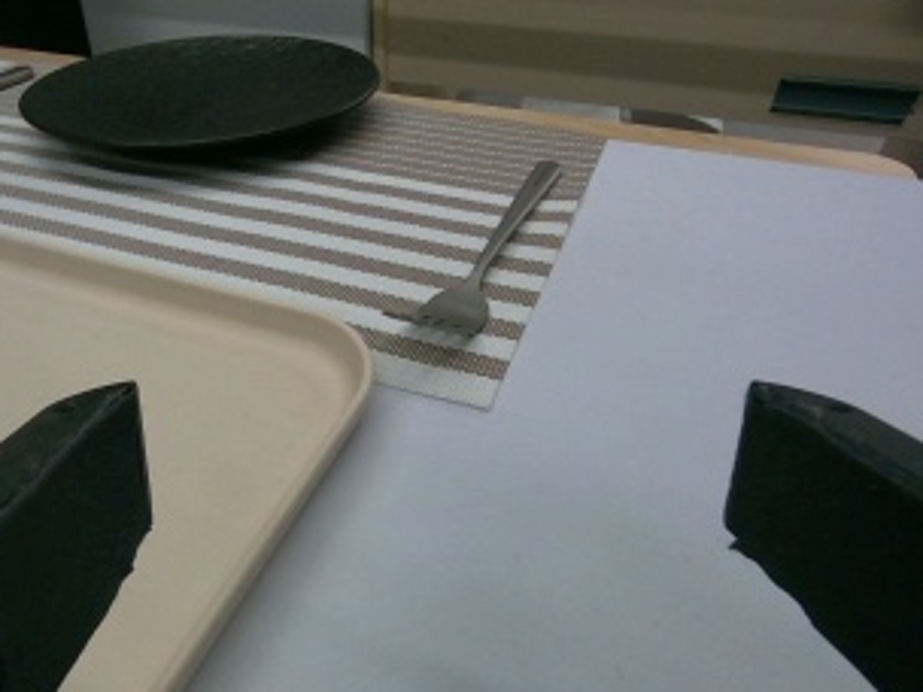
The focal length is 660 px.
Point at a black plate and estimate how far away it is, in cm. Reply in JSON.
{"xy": [226, 89], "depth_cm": 41.7}
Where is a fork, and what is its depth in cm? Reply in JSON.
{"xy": [456, 311], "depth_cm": 24.3}
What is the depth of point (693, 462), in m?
0.19
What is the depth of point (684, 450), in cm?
19.0
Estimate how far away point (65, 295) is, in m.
0.25
